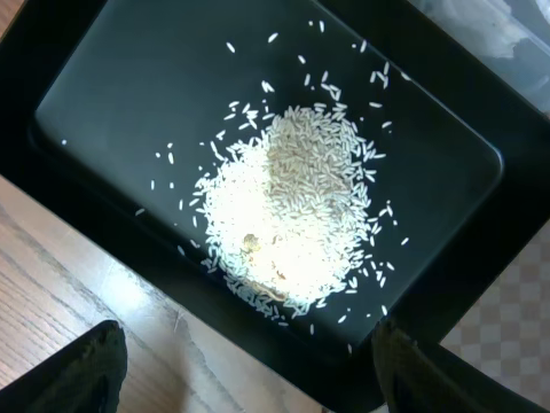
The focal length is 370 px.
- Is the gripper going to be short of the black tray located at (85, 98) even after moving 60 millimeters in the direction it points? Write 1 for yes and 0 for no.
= 1
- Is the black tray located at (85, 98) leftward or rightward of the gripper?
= left
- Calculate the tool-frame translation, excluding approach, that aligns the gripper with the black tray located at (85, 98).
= 96 millimeters to the left, 33 millimeters up
